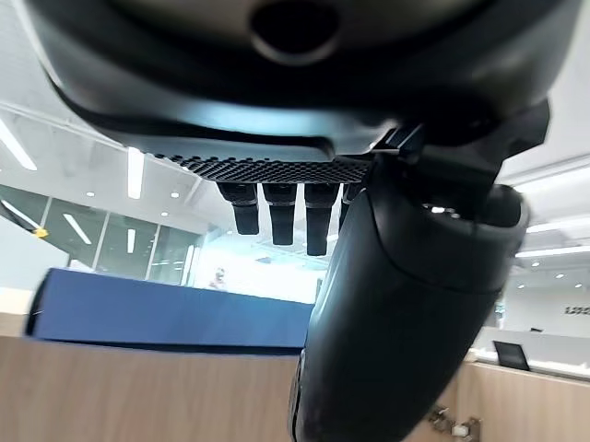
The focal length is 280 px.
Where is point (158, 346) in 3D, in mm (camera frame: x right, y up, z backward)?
(-84, -65, -158)

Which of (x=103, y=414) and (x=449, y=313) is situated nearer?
(x=449, y=313)

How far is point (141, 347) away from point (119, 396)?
0.077 feet

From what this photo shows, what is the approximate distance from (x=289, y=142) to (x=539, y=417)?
0.544 metres

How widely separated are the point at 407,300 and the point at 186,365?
148 mm

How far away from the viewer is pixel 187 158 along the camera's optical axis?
0.231 feet

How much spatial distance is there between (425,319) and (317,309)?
1.17 inches

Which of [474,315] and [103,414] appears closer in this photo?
[474,315]

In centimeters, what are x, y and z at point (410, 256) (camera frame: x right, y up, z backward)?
(2.2, -0.5, -6.1)

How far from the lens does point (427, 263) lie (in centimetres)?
6.0

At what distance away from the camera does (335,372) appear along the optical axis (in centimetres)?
7.3

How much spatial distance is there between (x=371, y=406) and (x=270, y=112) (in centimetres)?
7.5

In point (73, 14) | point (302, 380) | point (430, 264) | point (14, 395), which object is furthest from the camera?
point (14, 395)

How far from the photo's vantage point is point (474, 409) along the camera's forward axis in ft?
1.558

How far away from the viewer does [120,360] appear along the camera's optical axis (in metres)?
0.143

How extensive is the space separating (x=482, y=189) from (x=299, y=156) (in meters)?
0.040

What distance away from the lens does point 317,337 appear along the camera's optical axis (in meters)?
0.078

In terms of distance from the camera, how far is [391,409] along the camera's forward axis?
0.072 metres

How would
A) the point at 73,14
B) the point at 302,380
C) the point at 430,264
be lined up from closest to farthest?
1. the point at 73,14
2. the point at 430,264
3. the point at 302,380

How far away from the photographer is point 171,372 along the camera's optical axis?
15.5cm

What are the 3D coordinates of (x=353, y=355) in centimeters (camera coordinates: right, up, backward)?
(1.1, -3.1, -7.0)

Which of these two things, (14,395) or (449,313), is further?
(14,395)

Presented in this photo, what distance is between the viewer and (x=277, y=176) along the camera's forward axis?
3.83 inches
